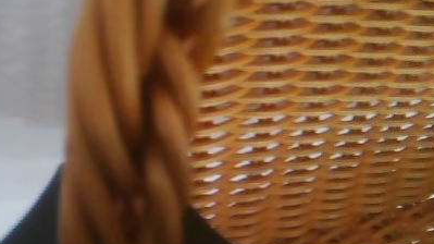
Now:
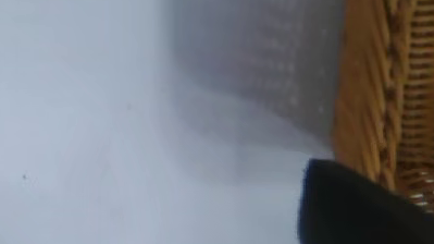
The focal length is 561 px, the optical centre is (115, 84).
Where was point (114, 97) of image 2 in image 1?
out of view
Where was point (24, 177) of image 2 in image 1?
out of view
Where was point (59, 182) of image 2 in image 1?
out of view
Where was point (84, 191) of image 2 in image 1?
out of view
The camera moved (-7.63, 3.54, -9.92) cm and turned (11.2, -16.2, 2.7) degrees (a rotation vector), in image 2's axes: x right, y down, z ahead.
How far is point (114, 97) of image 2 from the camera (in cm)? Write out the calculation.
In image 1: out of view, so can't triangulate
Estimated depth: about 28.8 cm
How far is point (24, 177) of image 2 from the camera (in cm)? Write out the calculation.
In image 1: out of view, so can't triangulate
Estimated depth: about 29.6 cm
